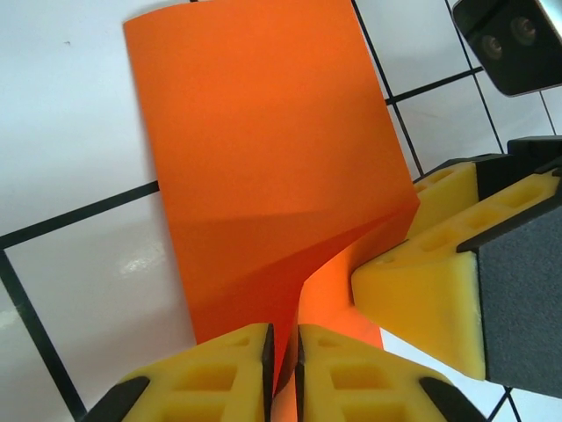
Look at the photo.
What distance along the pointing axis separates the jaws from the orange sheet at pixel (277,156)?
2.8 in
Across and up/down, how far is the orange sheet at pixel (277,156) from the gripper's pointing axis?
0.1 in left, 1.2 in up
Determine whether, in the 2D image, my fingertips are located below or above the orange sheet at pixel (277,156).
below
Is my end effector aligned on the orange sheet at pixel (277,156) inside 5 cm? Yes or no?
yes
